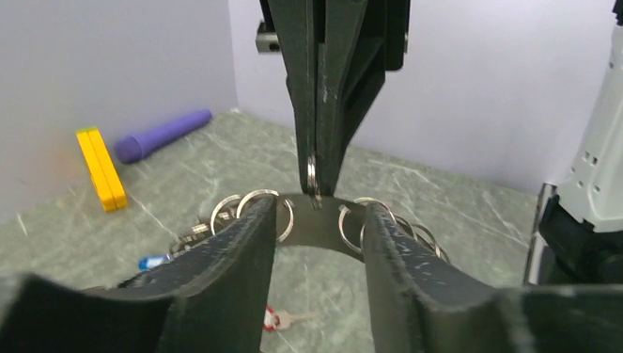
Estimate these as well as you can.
### If you measured straight from the surface at x=315, y=330 to the surface at x=403, y=70 with a ruler, what would you get? Tell me briefly.
Straight line: 0.497 m.

### distance from camera to the surface at x=153, y=118? Tell me briefly.
I'd say 0.817 m.

### Give me the range from the camera to the surface at x=403, y=70. Tell me briefly.
I'd estimate 0.747 m.

### Distance of the surface at x=315, y=330 from the lens? Tell me briefly.
I'd say 0.467 m.

### What distance separates the surface at x=54, y=251 from the camera? Tell me briefly.
Approximately 0.579 m.

### Depth-wise, the surface at x=591, y=272 or the surface at x=137, y=89: which comes first? Tell me briefly.
The surface at x=591, y=272 is nearer.

